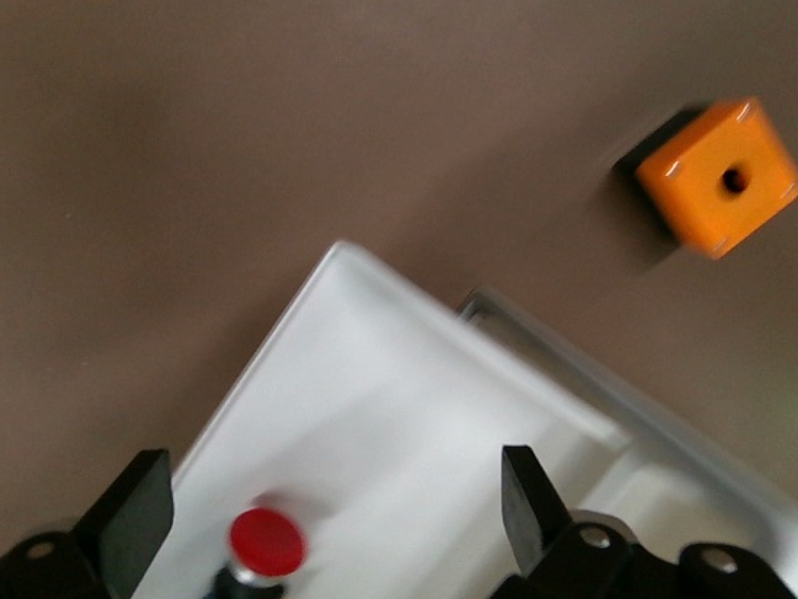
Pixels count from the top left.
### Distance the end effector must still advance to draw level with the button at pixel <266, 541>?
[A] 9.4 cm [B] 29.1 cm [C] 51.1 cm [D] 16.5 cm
A

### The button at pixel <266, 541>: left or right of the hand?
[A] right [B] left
B

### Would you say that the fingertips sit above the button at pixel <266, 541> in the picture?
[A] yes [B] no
A

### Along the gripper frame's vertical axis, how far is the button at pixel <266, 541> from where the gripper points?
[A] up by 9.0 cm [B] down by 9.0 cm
B

